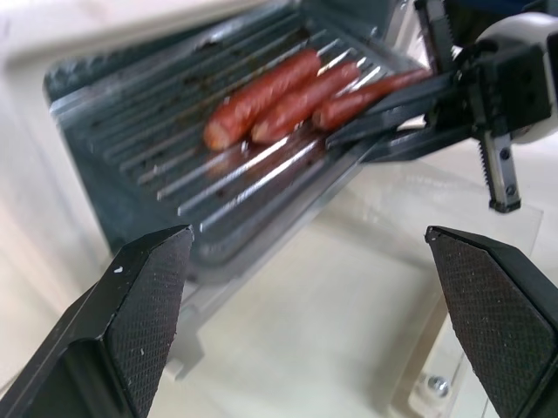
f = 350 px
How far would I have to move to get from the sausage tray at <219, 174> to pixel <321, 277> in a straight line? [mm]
Around 117 millimeters
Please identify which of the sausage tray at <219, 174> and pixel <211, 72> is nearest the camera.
The sausage tray at <219, 174>
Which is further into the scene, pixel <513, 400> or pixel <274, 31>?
Pixel <274, 31>
